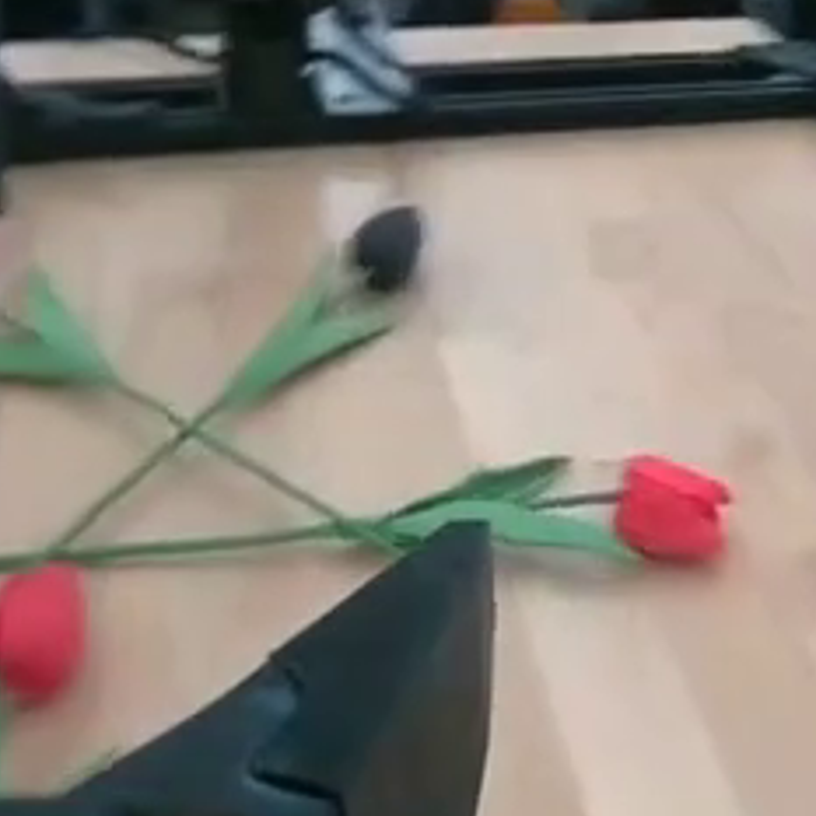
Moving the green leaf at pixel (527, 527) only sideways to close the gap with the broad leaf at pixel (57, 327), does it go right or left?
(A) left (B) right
A
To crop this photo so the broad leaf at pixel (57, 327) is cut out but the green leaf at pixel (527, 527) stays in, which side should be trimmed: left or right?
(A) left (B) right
A
